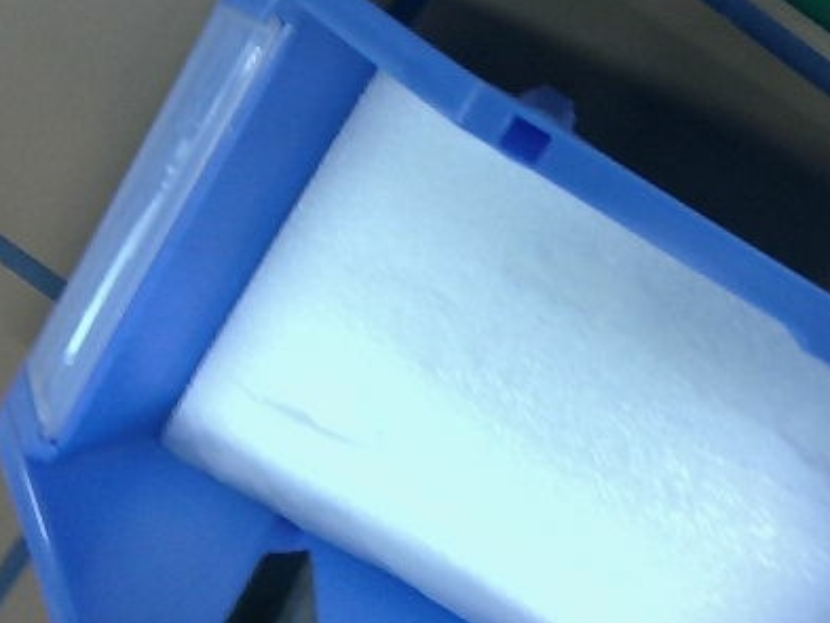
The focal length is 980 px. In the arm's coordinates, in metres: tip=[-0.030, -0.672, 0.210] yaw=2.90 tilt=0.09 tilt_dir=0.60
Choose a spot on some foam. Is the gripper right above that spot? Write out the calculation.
Foam: at (461, 374)
Where the gripper would land: (597, 293)
Gap right in the image ≈ -0.048 m
Gap up in the image ≈ -0.030 m
Image right, in the arm's axes = (cos(yaw), sin(yaw)) = (cos(2.90), sin(2.90)) = (-0.971, 0.239)
Image up, in the arm's axes = (-sin(yaw), cos(yaw)) = (-0.239, -0.971)
Move = gap right · image right + gap up · image up = -0.048 · (-0.971, 0.239) + (-0.030) · (-0.239, -0.971) = (0.054, 0.018) m
New position = tip + move = (-0.030, -0.672) + (0.054, 0.018) = (0.024, -0.654) m
Length of the move = √(0.054² + 0.018²) = 0.057 m
Lined up (within 0.02 m)? 0.057 ≥ 0.02, so no
